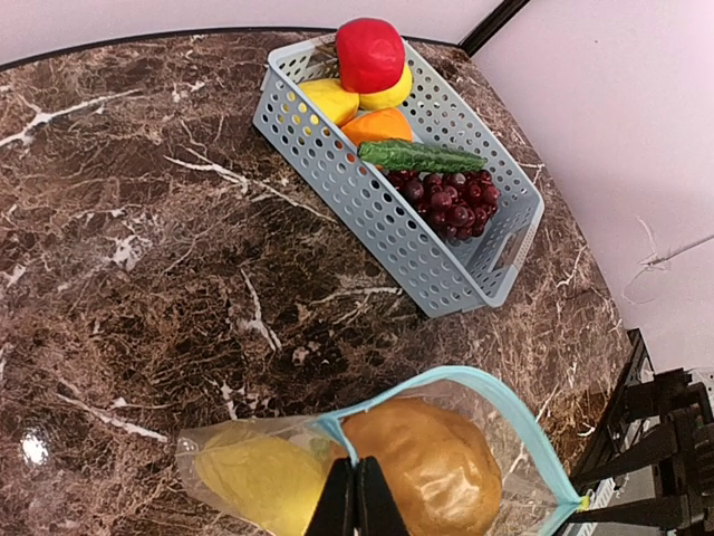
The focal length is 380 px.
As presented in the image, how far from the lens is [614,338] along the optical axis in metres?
0.577

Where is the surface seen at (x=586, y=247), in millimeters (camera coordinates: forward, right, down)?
(629, 453, -42)

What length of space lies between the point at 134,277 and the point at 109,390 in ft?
0.280

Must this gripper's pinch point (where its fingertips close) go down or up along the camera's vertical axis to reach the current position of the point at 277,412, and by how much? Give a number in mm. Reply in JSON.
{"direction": "down", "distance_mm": 54}

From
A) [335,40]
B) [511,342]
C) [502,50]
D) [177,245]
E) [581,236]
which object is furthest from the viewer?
[502,50]

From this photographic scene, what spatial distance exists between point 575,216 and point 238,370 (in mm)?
738

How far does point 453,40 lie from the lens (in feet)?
2.305

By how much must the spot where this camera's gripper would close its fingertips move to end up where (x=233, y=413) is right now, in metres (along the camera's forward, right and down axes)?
(0.165, -0.085, 0.051)

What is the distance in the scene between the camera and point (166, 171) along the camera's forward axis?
0.297 m

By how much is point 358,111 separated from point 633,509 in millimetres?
436

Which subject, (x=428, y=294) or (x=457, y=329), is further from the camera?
(x=457, y=329)

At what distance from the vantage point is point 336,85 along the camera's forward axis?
351 mm

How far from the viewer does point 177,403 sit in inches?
9.50

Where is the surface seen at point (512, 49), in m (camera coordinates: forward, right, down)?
(0.678, 0.356, -0.473)

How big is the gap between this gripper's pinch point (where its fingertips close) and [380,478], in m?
0.017

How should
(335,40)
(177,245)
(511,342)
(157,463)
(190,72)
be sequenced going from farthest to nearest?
1. (511,342)
2. (190,72)
3. (335,40)
4. (177,245)
5. (157,463)

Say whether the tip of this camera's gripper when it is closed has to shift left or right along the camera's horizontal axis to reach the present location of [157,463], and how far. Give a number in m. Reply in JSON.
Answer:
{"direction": "left", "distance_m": 0.133}

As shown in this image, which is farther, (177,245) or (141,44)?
(141,44)

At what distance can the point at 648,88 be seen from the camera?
1.629ft

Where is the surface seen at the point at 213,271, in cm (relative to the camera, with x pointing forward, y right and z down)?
(28.9, -10.5, 0.2)

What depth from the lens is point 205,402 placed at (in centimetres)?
25.1

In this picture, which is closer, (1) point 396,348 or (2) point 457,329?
(1) point 396,348

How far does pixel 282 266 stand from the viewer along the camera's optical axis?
0.320 m

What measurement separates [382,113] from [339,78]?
7.7 centimetres

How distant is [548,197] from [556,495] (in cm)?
57.3

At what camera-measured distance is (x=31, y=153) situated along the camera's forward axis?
0.238m

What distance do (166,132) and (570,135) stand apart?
2.389 feet
